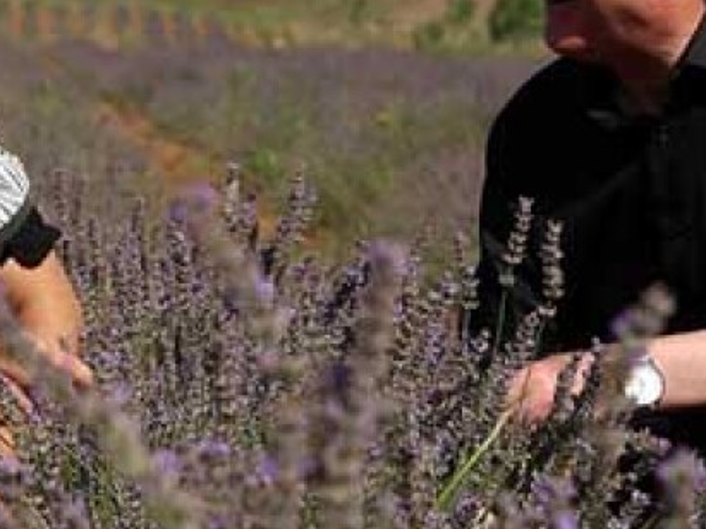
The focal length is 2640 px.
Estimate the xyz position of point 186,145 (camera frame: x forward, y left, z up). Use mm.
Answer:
(15160, 958, 686)

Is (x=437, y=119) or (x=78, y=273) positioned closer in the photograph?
(x=78, y=273)

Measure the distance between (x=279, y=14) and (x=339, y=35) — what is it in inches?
543

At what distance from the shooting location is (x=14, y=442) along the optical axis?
284 cm

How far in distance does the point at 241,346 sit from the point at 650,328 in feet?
3.63

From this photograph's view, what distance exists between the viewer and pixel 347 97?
14.7 metres

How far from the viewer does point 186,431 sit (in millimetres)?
2783

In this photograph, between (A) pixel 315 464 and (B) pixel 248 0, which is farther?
(B) pixel 248 0

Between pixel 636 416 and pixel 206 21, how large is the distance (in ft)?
143

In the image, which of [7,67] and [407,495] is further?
[7,67]

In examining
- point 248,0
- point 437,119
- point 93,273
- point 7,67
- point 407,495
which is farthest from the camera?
point 248,0

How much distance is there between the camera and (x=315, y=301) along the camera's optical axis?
127 inches

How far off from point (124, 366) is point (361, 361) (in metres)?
1.46

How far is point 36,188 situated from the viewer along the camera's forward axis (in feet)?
21.3

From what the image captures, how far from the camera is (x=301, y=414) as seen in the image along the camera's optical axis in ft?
5.51

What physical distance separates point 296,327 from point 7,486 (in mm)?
663

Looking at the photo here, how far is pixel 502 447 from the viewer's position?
290 centimetres

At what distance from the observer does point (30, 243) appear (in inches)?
136

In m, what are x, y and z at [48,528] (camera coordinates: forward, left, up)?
(2.55, 0.29, -0.26)

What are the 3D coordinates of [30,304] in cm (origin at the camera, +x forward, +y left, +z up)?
(341, 42, -5)

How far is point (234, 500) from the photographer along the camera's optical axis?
1830mm

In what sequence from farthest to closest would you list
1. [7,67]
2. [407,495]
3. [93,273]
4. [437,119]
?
[7,67], [437,119], [93,273], [407,495]

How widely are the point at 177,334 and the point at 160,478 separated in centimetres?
197
